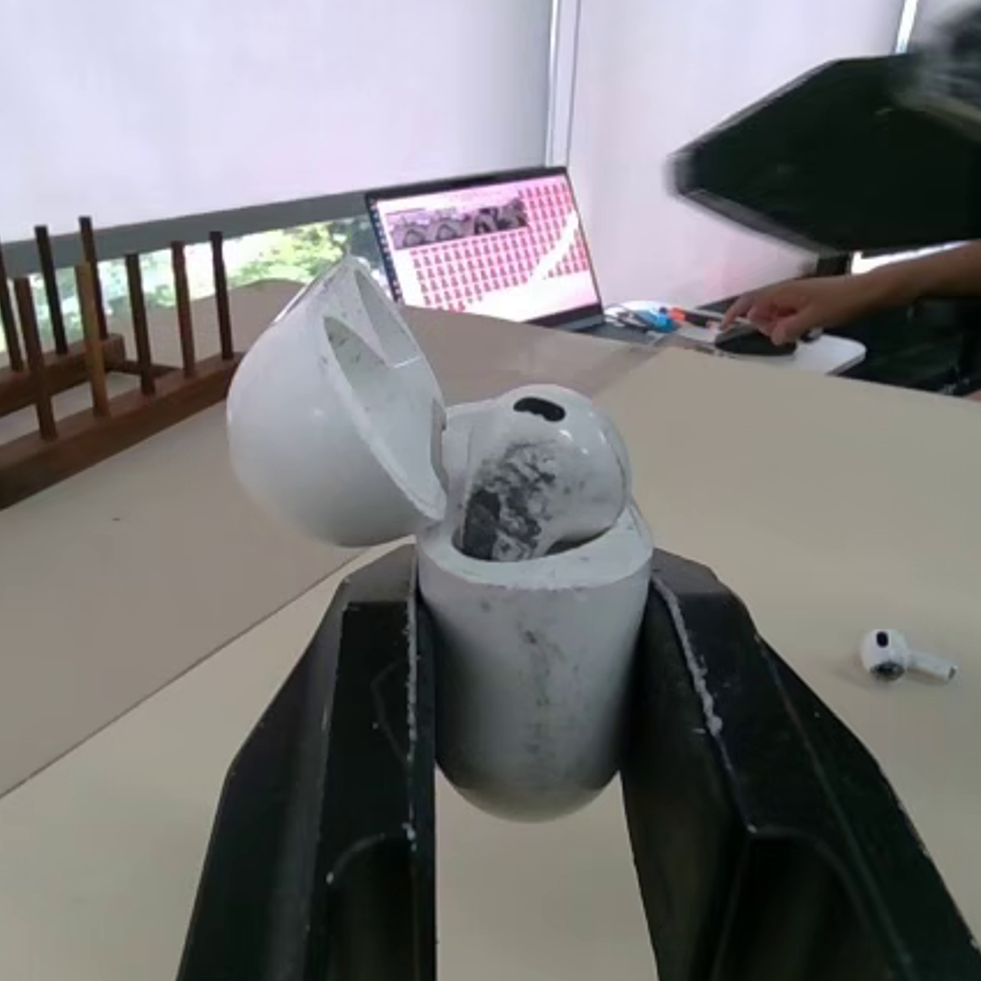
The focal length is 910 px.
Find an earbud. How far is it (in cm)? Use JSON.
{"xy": [549, 461], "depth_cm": 7.7}
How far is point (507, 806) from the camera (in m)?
0.083
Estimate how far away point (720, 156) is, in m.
0.135
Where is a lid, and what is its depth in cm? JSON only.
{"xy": [334, 396], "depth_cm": 6.6}
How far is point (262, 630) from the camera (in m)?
0.313
